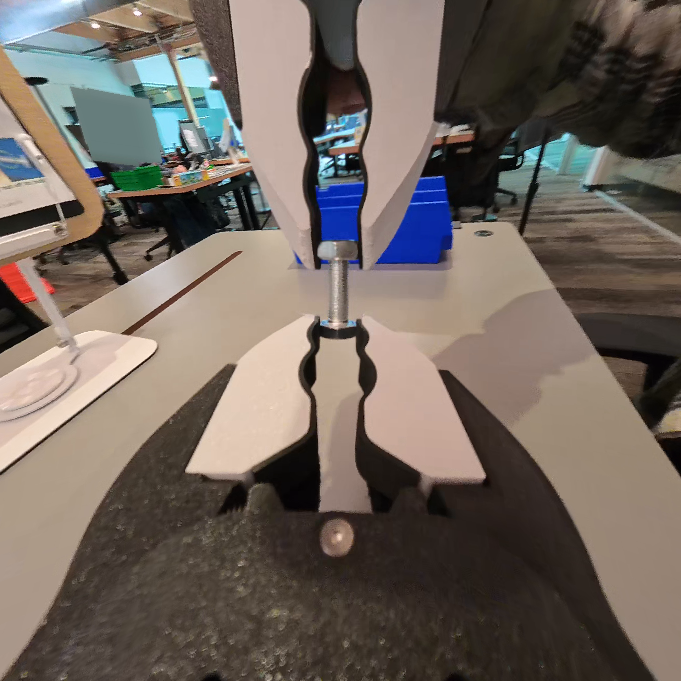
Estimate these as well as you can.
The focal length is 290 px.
**Question:** what is distance of the nut at (337, 324) to the camera
(in metres) Digits only.
**Answer:** 0.125

**Question:** Camera-wise, the blue bin at (409, 236) or the silver bolt at (338, 291), which is closer?
**Answer:** silver bolt

**Question:** What's the z-distance of the sign board at (40, 184) from the camera (metres)? Digits only.
**Answer:** 0.292

**Question:** Which one's nearer, pixel (23, 363) or pixel (132, 272)?
**Answer:** pixel (23, 363)

**Question:** More than 0.61m between the camera and the grey table at (497, 294)?
**Answer:** no

**Question:** How much extra depth does pixel (11, 181) have over pixel (621, 515) (metres)? Digits only.
**Answer:** 0.097

